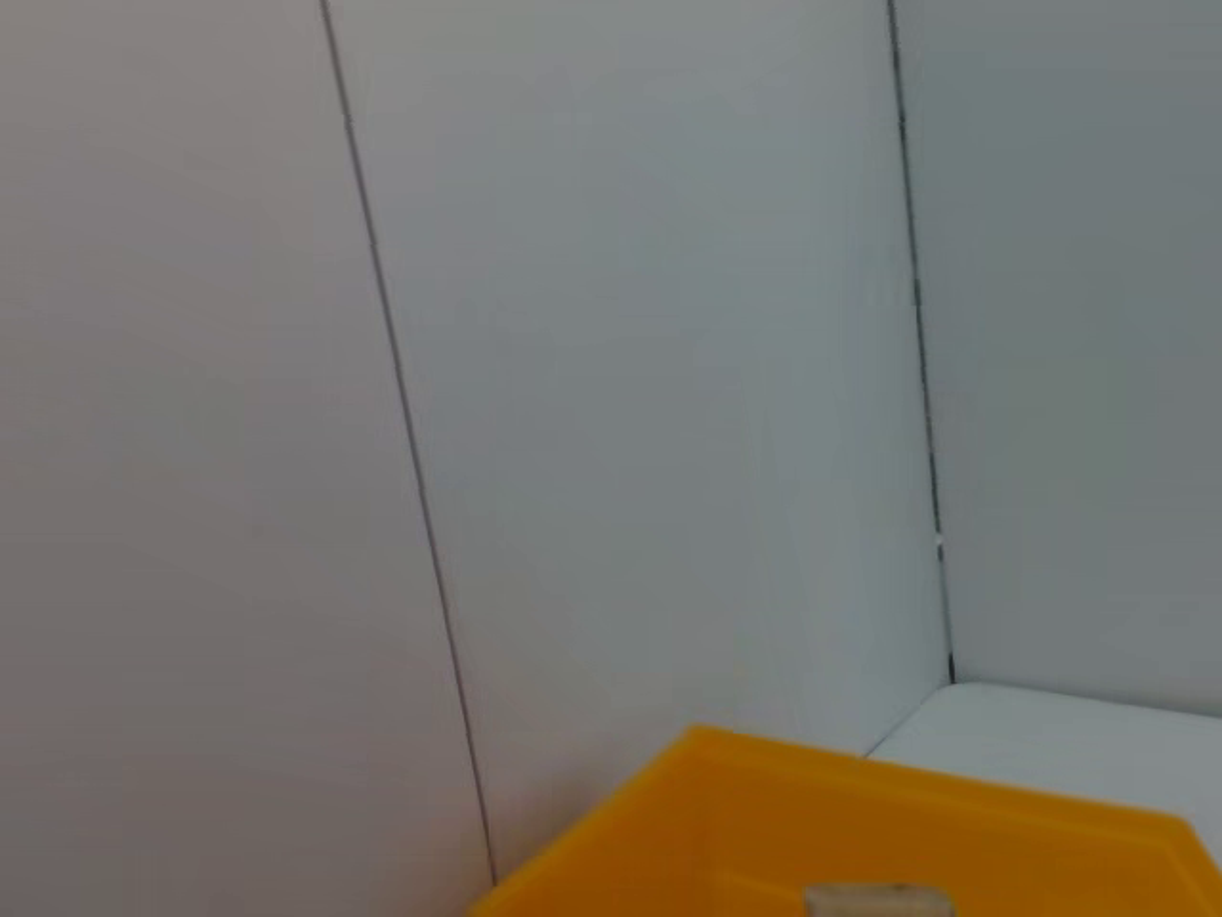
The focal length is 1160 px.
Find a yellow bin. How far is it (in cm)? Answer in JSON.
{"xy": [839, 812], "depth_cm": 43.4}
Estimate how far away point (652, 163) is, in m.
0.51
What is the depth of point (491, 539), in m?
0.45
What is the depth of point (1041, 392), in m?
0.68
